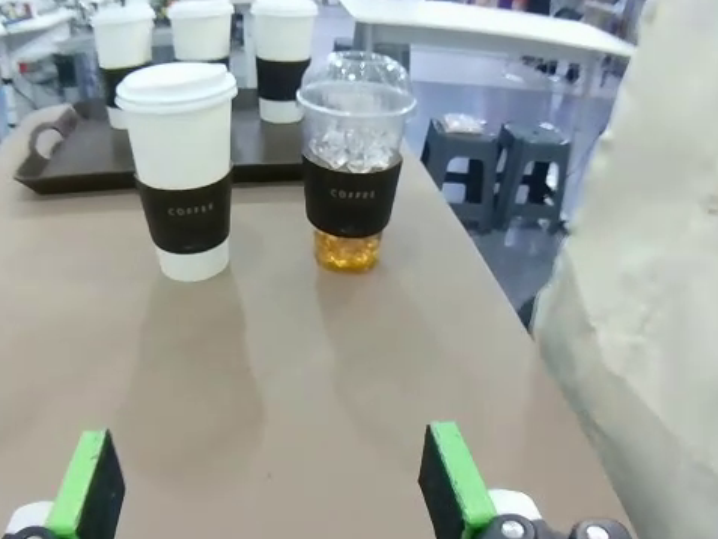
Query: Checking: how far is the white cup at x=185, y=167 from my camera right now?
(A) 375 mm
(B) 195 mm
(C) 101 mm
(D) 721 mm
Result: (A) 375 mm
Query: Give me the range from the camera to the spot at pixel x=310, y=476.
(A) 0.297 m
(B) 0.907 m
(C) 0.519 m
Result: (A) 0.297 m
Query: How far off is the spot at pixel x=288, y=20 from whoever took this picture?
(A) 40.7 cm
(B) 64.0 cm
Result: (B) 64.0 cm
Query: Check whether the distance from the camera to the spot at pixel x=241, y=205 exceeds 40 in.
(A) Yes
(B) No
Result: (B) No
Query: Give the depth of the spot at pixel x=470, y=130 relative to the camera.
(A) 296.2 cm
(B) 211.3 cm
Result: (B) 211.3 cm
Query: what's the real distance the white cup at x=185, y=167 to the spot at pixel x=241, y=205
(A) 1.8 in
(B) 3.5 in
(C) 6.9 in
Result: (C) 6.9 in
